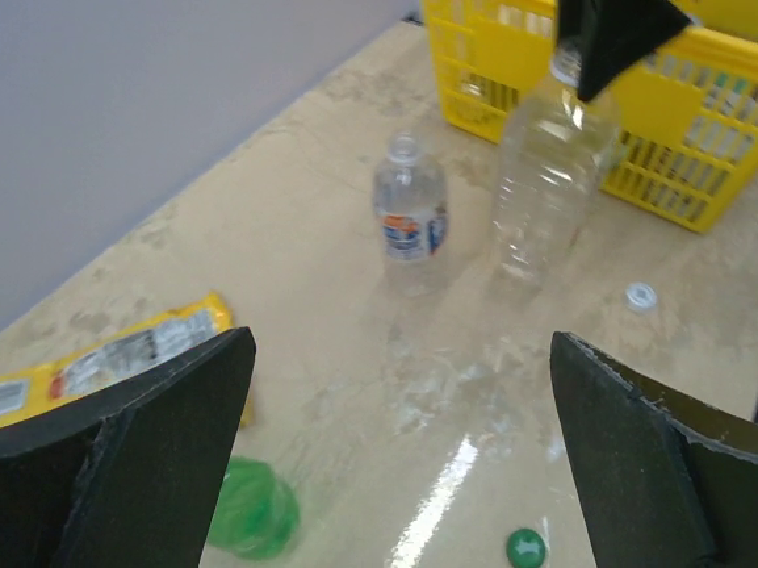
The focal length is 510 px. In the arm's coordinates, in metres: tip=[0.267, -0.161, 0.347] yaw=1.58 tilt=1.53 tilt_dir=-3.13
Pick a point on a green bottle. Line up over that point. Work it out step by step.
Green bottle: at (256, 512)
Where the gripper would land: (447, 554)
Offset right in the image ≈ -0.124 m
Offset up in the image ≈ 0.011 m
Image right, in the arm's axes = (cos(yaw), sin(yaw)) = (cos(1.58), sin(1.58)) = (-0.009, 1.000)
Image up, in the arm's axes = (-sin(yaw), cos(yaw)) = (-1.000, -0.009)
Move = offset right × image right + offset up × image up = -0.124 × (-0.009, 1.000) + 0.011 × (-1.000, -0.009) = (-0.010, -0.124) m
Goal = tip + move = (0.267, -0.161) + (-0.010, -0.124) = (0.257, -0.285) m
Length of the move = √((-0.010)² + (-0.124)²) = 0.124 m
Lined up already (within 0.02 m)? 0.124 ≥ 0.02, so no
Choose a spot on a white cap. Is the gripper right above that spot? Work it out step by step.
White cap: at (406, 150)
Where the gripper would land: (447, 554)
Offset right in the image ≈ -0.018 m
Offset up in the image ≈ 0.267 m
Image right, in the arm's axes = (cos(yaw), sin(yaw)) = (cos(1.58), sin(1.58)) = (-0.009, 1.000)
Image up, in the arm's axes = (-sin(yaw), cos(yaw)) = (-1.000, -0.009)
Move = offset right × image right + offset up × image up = -0.018 × (-0.009, 1.000) + 0.267 × (-1.000, -0.009) = (-0.267, -0.020) m
Goal = tip + move = (0.267, -0.161) + (-0.267, -0.020) = (0.000, -0.181) m
Length of the move = √((-0.267)² + (-0.020)²) = 0.268 m
Lined up (within 0.02 m)? 0.268 ≥ 0.02, so no
